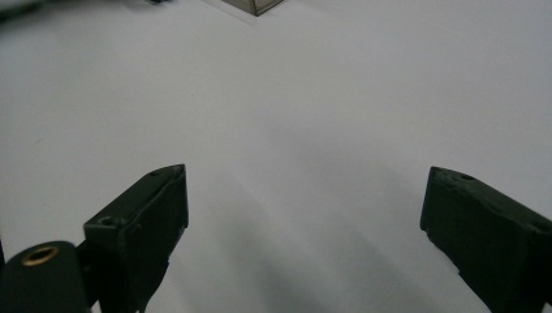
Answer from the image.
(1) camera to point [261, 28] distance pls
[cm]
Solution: 23.5
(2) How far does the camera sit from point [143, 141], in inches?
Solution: 7.0
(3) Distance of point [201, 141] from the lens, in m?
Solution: 0.172
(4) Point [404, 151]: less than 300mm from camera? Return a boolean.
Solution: True
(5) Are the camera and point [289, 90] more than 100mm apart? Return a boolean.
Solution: True
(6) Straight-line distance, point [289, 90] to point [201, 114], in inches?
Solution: 2.4
